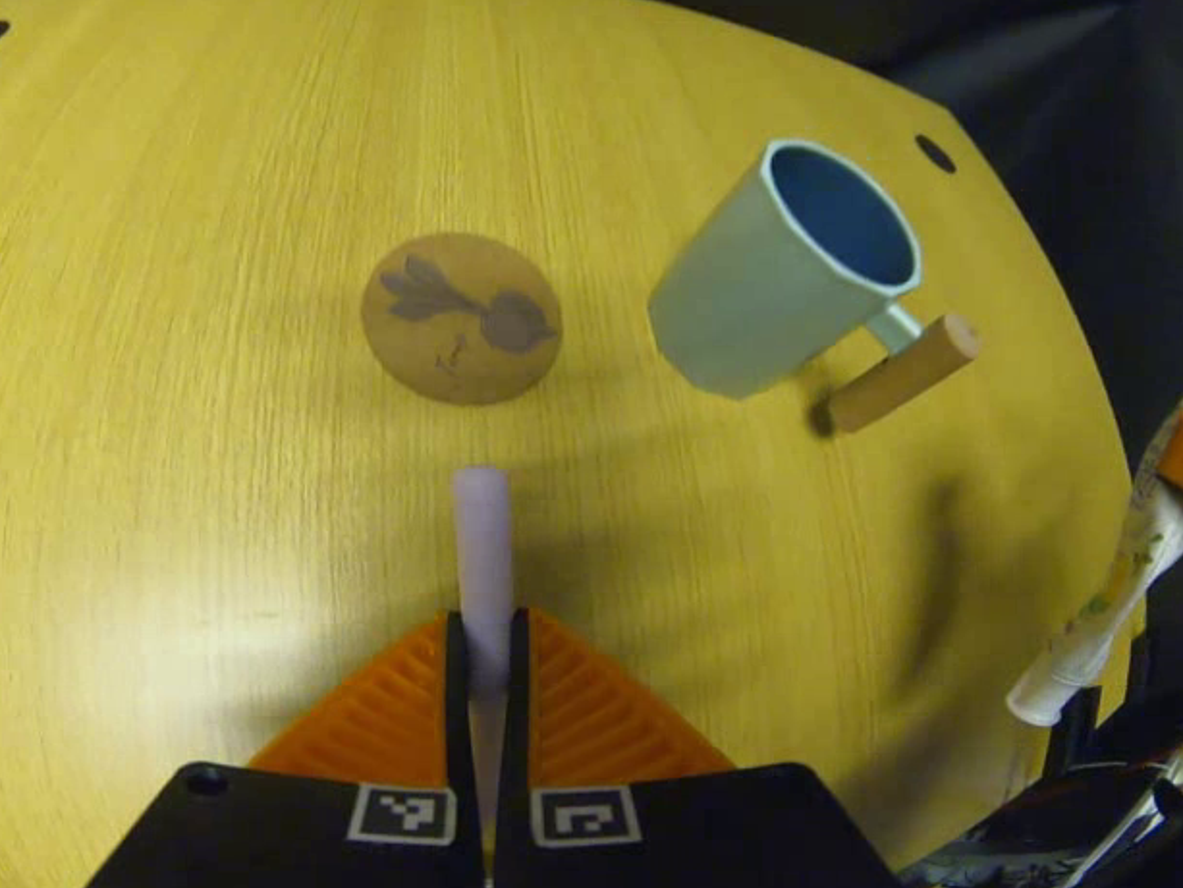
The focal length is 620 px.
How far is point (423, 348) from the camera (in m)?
0.240
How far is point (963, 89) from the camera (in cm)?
52.9
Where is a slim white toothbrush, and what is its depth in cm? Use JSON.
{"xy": [483, 545], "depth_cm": 13.4}
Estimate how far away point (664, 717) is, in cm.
9.5
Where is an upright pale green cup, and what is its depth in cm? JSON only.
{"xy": [788, 269], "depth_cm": 18.7}
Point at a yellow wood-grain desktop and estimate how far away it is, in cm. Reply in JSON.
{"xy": [35, 402], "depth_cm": 19.1}
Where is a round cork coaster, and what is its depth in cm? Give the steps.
Pixel: (462, 317)
Opposite edges: (364, 327), (560, 312)
Size in pixels = √((560 − 364)² + (327 − 312)²) = 197 px
True size ≈ 8.3 cm
Distance = focal length × true size ÷ size in pixels = 620 × 8.3 ÷ 197 = 26.1 cm
